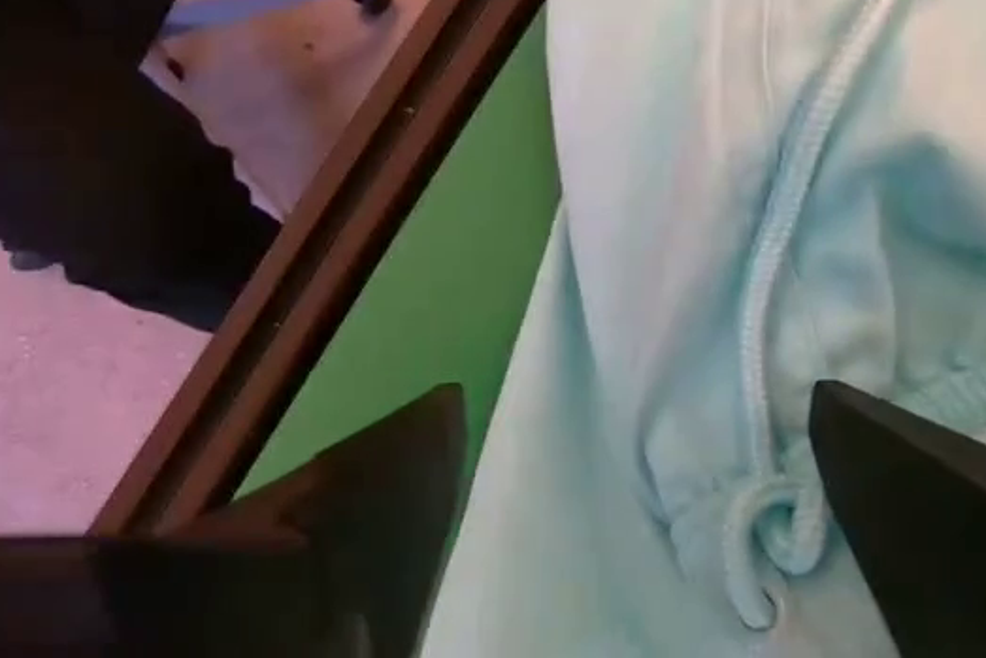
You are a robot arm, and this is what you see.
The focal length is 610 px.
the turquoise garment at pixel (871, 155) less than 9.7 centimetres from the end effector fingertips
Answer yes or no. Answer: Yes.
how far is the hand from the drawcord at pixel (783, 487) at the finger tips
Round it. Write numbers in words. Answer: Three centimetres.
